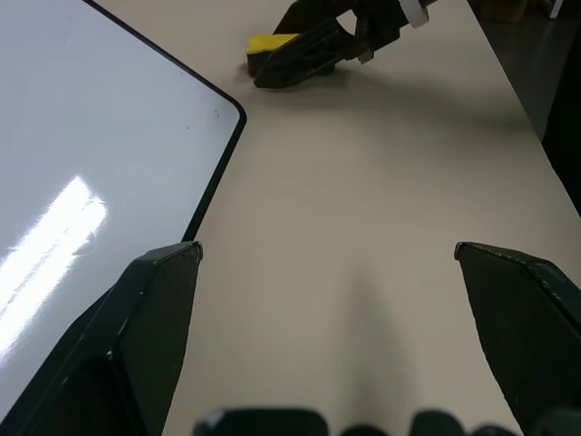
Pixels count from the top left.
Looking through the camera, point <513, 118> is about 10.5 inches away.
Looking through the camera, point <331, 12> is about 10.3 inches away.
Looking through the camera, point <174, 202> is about 7.3 inches away.
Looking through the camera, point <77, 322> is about 2.5 inches away.
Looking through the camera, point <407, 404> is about 5.2 inches away.
